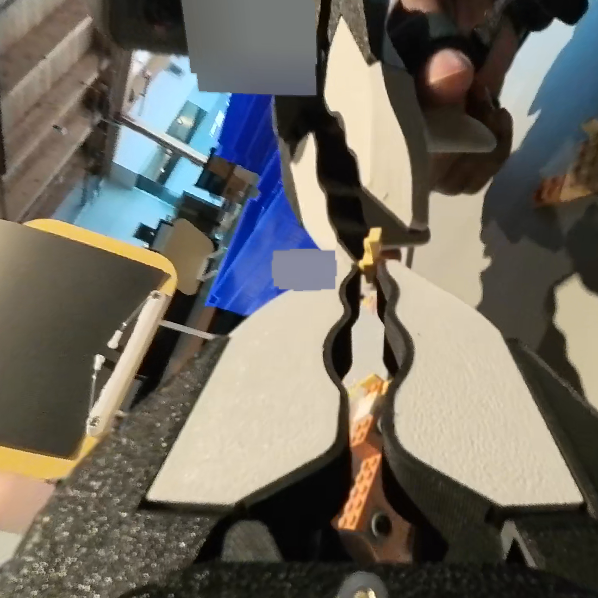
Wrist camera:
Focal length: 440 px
camera-to-point at column 369, row 343 distance	34 cm
the point at column 250, row 266 vs the point at column 373, row 279 nearer	the point at column 373, row 279
the point at column 12, row 12 camera range	476 cm
the point at column 255, row 487 depth (from camera)	7 cm
estimated depth of the point at column 456, row 78	15 cm
